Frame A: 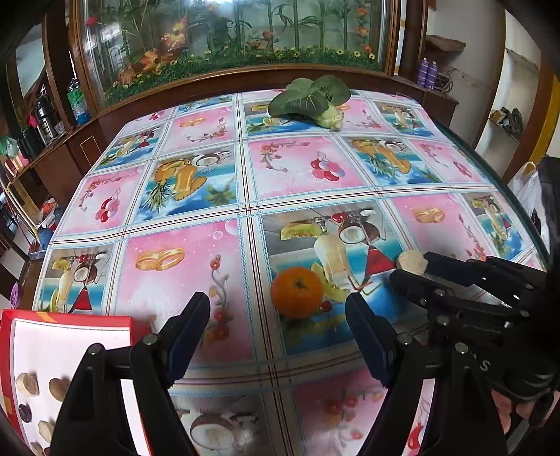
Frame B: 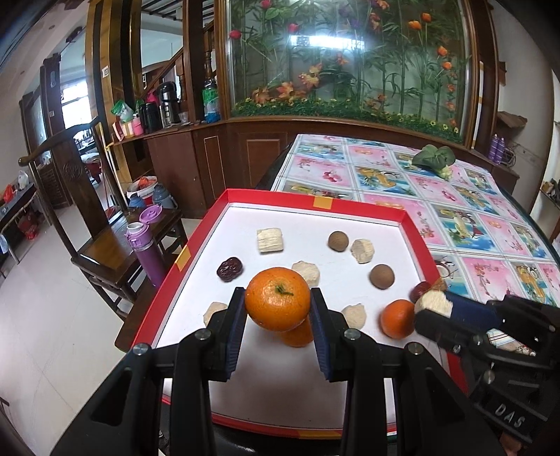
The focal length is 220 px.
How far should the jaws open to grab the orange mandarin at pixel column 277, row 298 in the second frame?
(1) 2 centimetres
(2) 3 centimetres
2
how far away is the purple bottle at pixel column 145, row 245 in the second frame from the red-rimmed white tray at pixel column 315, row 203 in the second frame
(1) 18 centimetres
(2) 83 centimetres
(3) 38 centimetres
3
